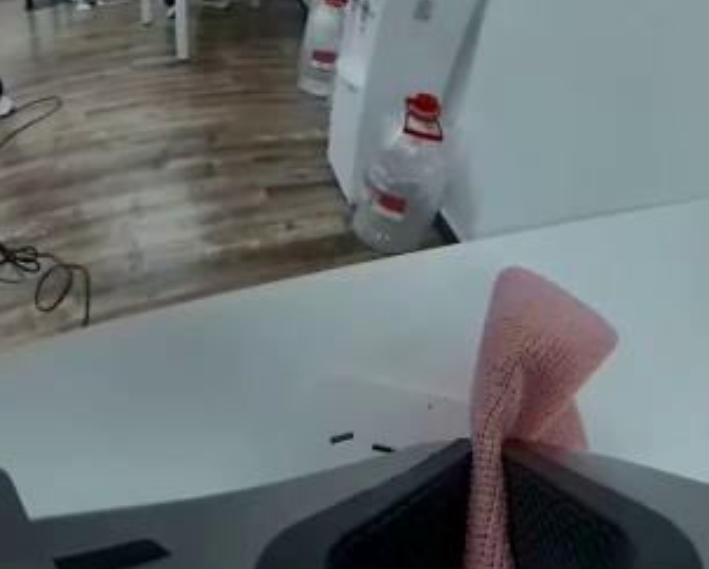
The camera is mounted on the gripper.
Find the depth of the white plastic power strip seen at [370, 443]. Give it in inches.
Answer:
Approx. 5.9 inches.
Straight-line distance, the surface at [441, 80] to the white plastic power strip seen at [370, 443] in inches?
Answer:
Approx. 43.9 inches.
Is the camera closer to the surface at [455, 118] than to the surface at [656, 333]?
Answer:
No.
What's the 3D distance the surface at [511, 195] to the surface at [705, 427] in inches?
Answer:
Approx. 33.6 inches.
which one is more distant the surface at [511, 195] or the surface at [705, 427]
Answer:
The surface at [511, 195].
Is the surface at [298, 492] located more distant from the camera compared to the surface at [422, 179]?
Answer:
No.
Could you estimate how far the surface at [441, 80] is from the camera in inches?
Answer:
Approx. 38.9 inches.
